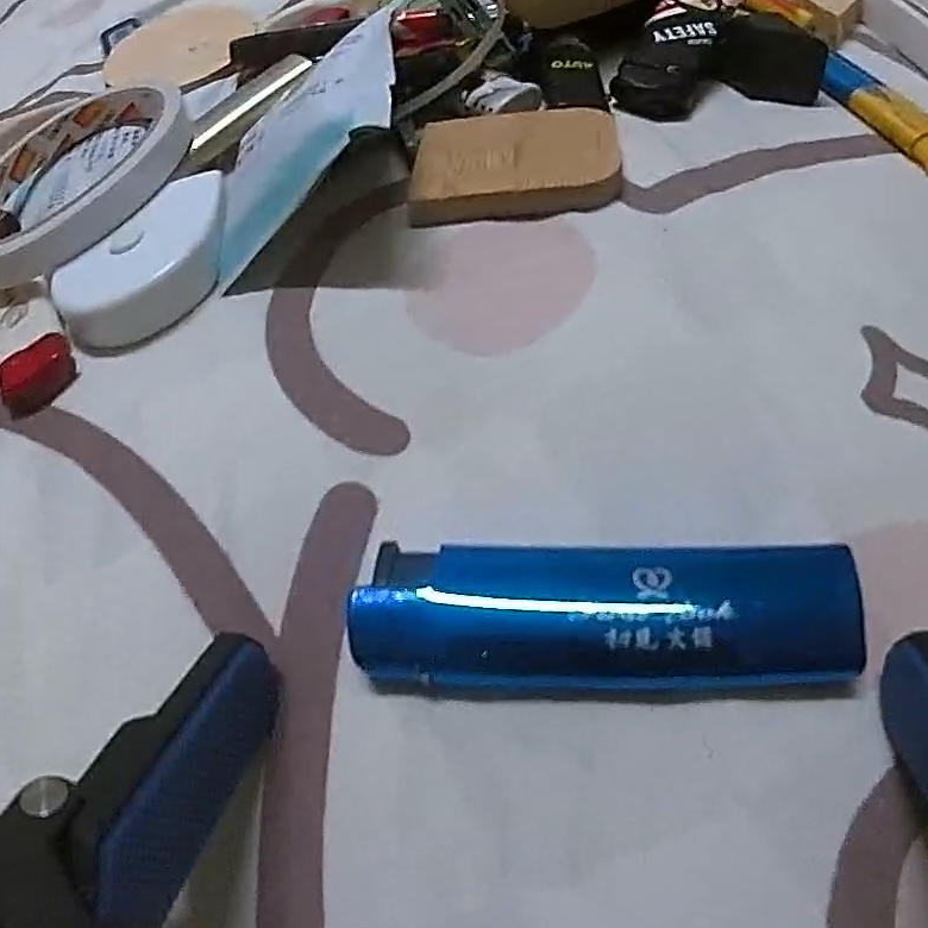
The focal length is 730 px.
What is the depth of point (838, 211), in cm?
17.9
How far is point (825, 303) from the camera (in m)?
0.158
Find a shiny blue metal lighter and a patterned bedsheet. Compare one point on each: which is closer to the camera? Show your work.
Shiny blue metal lighter: at (609, 620), depth ≈ 10.5 cm
Patterned bedsheet: at (698, 356), depth ≈ 14.8 cm
Depths: 10.5 < 14.8
Answer: shiny blue metal lighter
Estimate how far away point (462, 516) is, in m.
0.128
